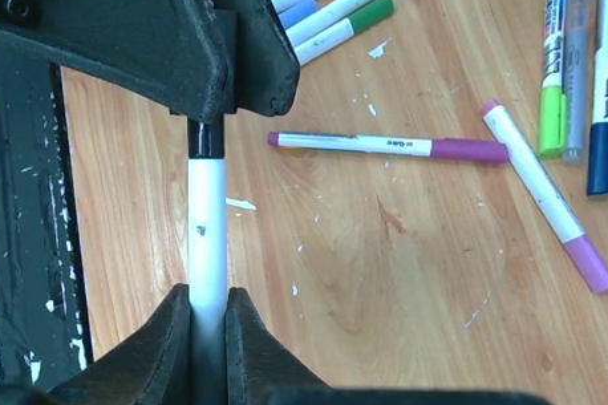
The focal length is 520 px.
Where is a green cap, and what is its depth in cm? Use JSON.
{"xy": [377, 11], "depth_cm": 33.6}
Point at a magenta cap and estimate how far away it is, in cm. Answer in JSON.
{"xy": [580, 250], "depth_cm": 27.5}
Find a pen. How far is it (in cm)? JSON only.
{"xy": [602, 138], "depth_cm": 28.4}
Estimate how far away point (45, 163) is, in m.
0.38
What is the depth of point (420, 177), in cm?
31.3
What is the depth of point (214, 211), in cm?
12.4
